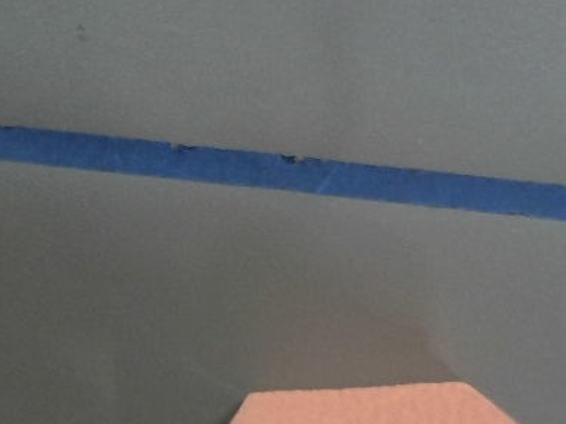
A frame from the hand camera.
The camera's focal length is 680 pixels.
Estimate depth: the point at <547, 270>. Give it in cm.
18.2cm
how far between the point at <496, 271> and the point at <24, 76>
Give it in cm.
14.1cm
The point at <24, 76> closer than 33cm to the lens? Answer yes or no.
Yes
what is distance of the point at <482, 188> to the camera
Give it in cm.
18.5cm
If I'm looking through this camera, how far away is the point at <496, 271>? Give it in cm.
18.3cm
How far does the camera sit from the point at <5, 150>? Give it in cm.
19.5cm
What depth does the camera see the point at <444, 346> at? Give it in cm.
18.2cm
